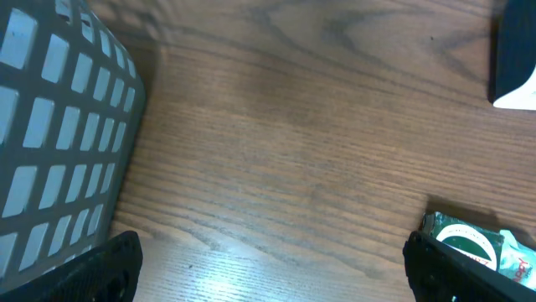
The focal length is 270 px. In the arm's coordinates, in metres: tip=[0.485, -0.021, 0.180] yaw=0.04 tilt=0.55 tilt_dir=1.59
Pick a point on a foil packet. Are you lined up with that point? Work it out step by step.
Foil packet: pixel (492, 247)
Where the gripper would land: (266, 200)
Gap right in the picture: about 0.204 m
Gap up in the picture: about -0.038 m
Picture right, in the arm's axes = (cos(yaw), sin(yaw)) = (cos(0.04), sin(0.04)) = (0.999, 0.040)
Picture up, in the arm's axes = (-sin(yaw), cos(yaw)) = (-0.040, 0.999)
Move = gap right * picture right + gap up * picture up = 0.204 * (0.999, 0.040) + (-0.038) * (-0.040, 0.999) = (0.205, -0.030) m
Goal = tip + move = (0.485, -0.021) + (0.205, -0.030) = (0.690, -0.051) m
Distance to move = sqrt(0.205^2 + (-0.030)^2) = 0.207 m
Lined up (within 0.02 m)? 0.207 >= 0.02, so no
